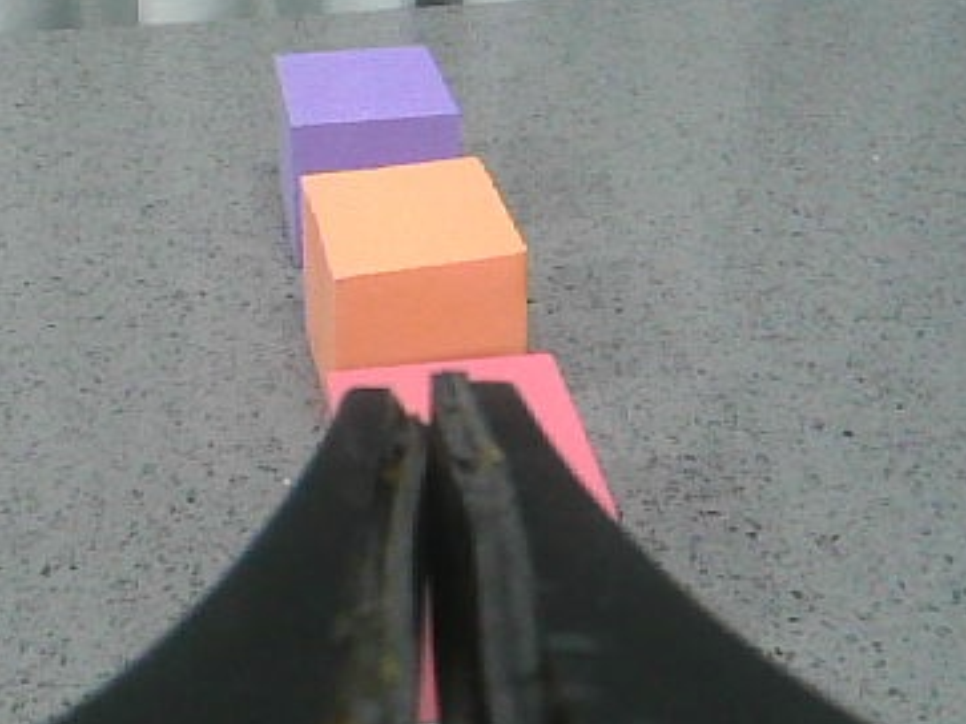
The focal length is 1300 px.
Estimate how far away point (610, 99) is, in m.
0.608
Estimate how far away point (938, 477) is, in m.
0.393
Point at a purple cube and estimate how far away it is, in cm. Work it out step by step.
Location: (363, 107)
Opposite edges: (283, 157), (461, 144)
Apparent size = √((461 - 283)² + (157 - 144)²) = 178 px
Physical size ≈ 6.4 cm
Distance from the camera = focal length · physical size / apparent size = 1300 · 6.4 / 178 = 46.7 cm
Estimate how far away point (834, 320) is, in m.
0.461
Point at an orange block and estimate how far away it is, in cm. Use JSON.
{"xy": [411, 246], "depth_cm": 38.6}
